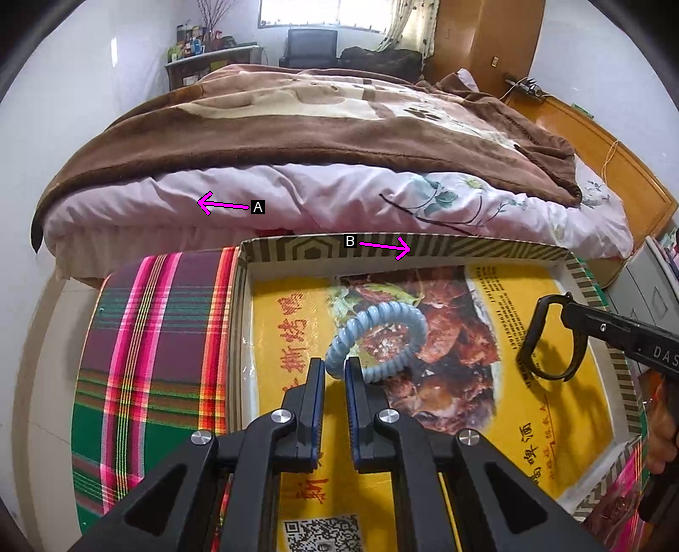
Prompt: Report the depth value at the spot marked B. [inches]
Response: 7.0

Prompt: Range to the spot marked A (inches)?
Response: 12.6

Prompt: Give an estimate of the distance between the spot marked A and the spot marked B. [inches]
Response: 11.9

